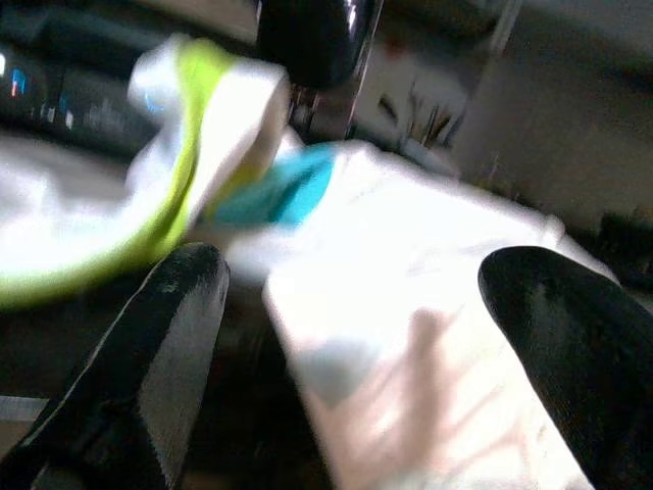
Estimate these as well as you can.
Is point [58, 135] out past 10 inches from the camera? Yes or no? yes
For point [30, 68] and point [572, 341], which is farther from the camera? Comparing how far point [30, 68] and point [572, 341] are from the camera, the farther is point [30, 68].
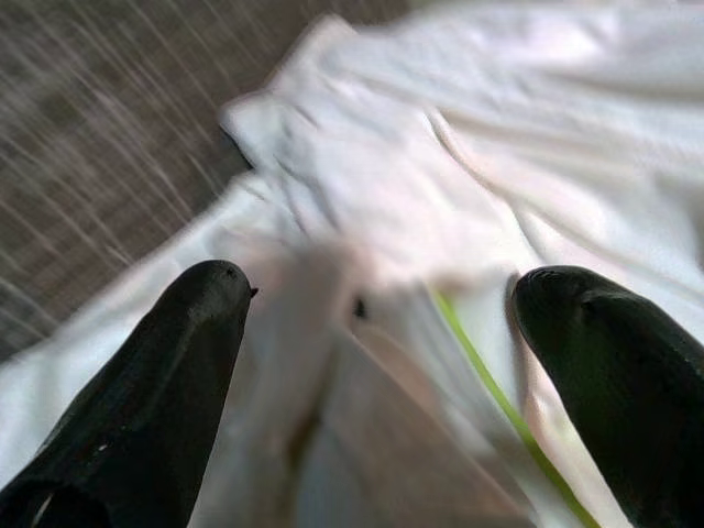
Is point [415, 146] out past 20 inches from the camera? Yes or no? no
For point [223, 156] and point [534, 124], which is farther from the camera? Comparing how far point [223, 156] and point [534, 124] are from the camera, the farther is point [223, 156].
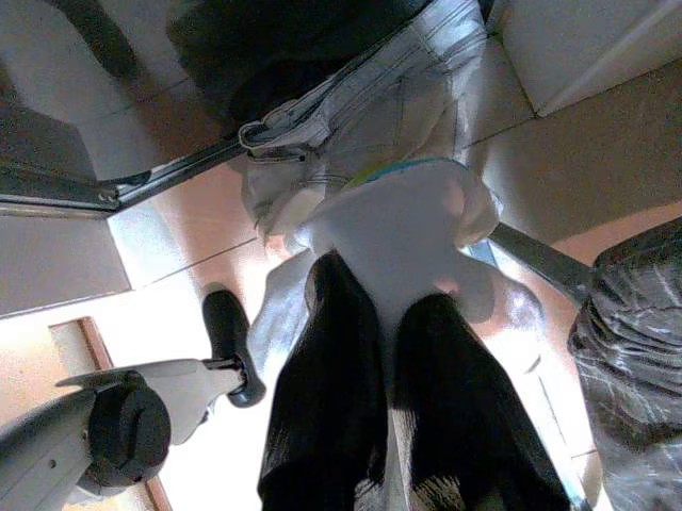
Is point [98, 473] out past 30 inches from the camera? Yes or no? no
For point [635, 160] and point [190, 308], which is farther from the camera? Comparing how far point [635, 160] and point [190, 308] are from the camera, the farther is point [190, 308].
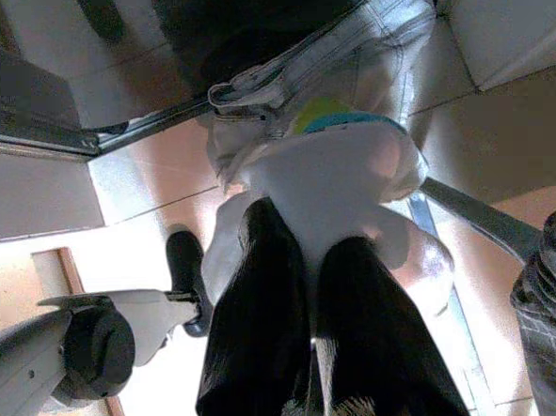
Is point [188, 196] out past 20 inches from the camera? Yes or no? yes
For point [84, 179] and point [297, 177], which is farther from the camera? Comparing how far point [84, 179] and point [297, 177] are from the camera, the farther is point [84, 179].
